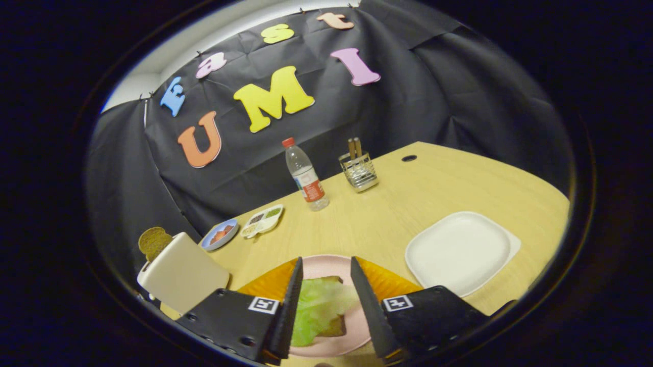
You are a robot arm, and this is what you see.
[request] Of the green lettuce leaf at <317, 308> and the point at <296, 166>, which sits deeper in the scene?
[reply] the point at <296, 166>
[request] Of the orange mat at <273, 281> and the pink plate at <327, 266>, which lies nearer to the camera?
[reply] the orange mat
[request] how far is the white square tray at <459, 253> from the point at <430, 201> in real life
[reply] ~16.3 cm
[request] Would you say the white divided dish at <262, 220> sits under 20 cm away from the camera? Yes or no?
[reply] no
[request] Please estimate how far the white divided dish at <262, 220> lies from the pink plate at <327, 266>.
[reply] ~37.3 cm
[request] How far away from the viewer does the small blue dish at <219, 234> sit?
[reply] ~54.1 cm
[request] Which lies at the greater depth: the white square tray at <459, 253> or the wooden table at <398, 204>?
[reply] the wooden table
